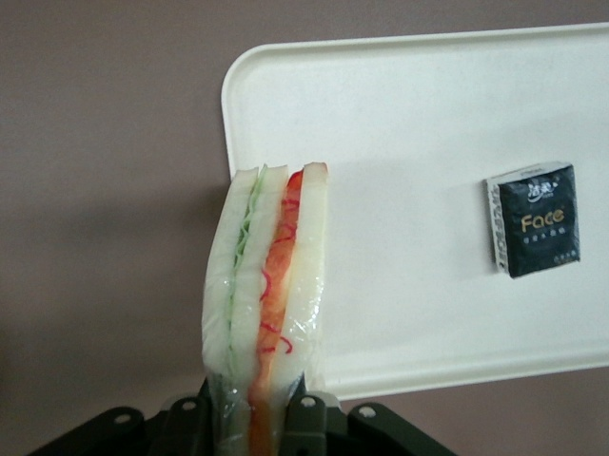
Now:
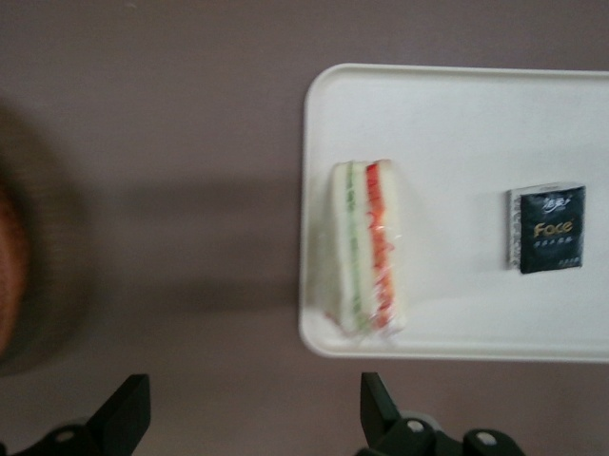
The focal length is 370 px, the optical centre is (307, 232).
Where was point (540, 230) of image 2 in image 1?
[528, 224]
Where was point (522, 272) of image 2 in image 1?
[512, 275]
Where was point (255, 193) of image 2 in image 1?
[176, 220]
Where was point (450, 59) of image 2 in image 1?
[393, 28]
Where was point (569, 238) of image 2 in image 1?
[562, 230]
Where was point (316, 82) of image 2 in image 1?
[230, 72]
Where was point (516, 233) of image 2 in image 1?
[498, 230]
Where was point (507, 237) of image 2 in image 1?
[489, 235]
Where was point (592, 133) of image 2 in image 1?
[571, 101]
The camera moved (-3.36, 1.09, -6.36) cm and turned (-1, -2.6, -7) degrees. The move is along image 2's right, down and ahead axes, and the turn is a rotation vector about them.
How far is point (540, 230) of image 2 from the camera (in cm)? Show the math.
Same point in image 1: (528, 224)
Lens distortion: small
With the camera's turn undone = (528, 224) rotated by (1, 2.6, 7) degrees = (551, 246)
Shift in y = 246 - 230 = 16 px
Pixels from centre = 246 - 232 = 14 px
Depth = (focal length · move down - pixels from centre · move ahead) / shift = (370 · 1.09 - 14 · (-6.36)) / 16 = (403.3 - (-89.04)) / 16 = 492.34 / 16 = 30.8 cm
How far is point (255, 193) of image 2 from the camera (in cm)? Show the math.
Same point in image 1: (176, 220)
Lens distortion: small
With the camera's turn undone = (176, 220) rotated by (1, 2.6, 7) degrees = (197, 199)
Shift in x = 197 - 255 = -58 px
Pixels from centre = 197 - 307 = -110 px
Depth = (focal length · move right - pixels from centre · move ahead) / shift = (370 · (-3.36) - (-110) · (-6.36)) / (-58) = (-1243.2 - 699.6) / (-58) = -1942.8 / (-58) = 33.5 cm
